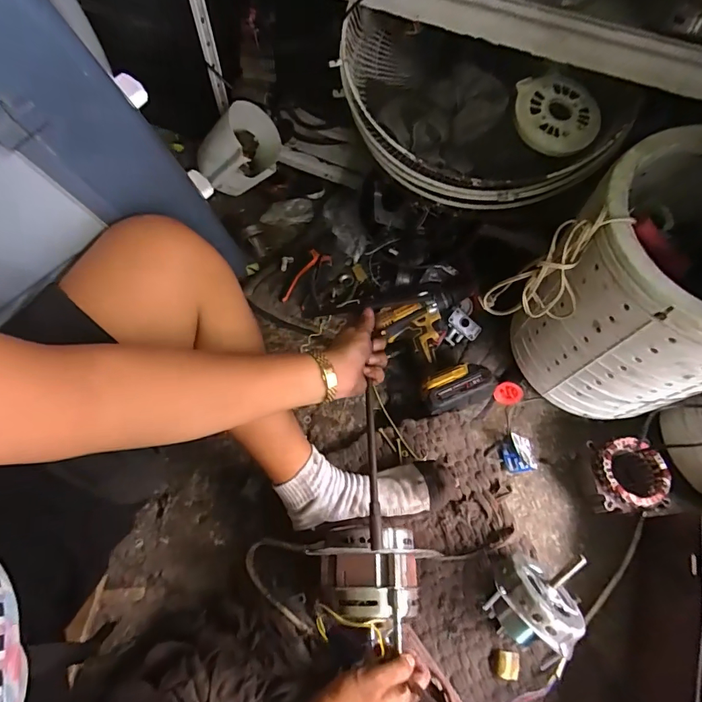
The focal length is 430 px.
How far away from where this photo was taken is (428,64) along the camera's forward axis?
0.638 metres

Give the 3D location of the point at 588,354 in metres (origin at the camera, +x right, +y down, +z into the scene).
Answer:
(0.307, 0.005, 0.556)

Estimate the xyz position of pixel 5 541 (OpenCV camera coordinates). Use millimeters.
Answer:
(-281, 155, 349)

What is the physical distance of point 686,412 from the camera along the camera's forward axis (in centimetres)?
60.5

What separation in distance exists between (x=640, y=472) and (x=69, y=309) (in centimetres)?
78.4

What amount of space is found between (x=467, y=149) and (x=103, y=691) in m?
0.810

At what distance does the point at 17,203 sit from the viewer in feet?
1.230

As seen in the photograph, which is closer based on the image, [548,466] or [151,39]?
[548,466]

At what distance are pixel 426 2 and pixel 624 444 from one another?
0.678 m

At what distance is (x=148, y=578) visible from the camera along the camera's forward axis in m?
0.614

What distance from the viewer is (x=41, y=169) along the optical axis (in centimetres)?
36.7

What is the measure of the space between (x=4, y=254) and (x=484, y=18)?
0.626m

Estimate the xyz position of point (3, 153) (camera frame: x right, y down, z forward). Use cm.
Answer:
(-27.4, -15.5, 33.9)

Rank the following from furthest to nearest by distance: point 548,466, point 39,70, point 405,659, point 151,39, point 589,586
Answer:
1. point 151,39
2. point 548,466
3. point 589,586
4. point 405,659
5. point 39,70

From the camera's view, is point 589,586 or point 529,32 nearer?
point 529,32

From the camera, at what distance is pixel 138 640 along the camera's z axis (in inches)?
21.99

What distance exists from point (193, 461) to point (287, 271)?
1.276ft

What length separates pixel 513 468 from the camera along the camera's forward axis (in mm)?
686

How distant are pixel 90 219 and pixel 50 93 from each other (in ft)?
0.398

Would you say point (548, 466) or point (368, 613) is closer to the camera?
point (368, 613)

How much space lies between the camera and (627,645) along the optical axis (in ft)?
1.871

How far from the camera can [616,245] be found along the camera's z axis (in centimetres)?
45.0

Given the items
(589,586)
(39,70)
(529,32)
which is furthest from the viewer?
(589,586)
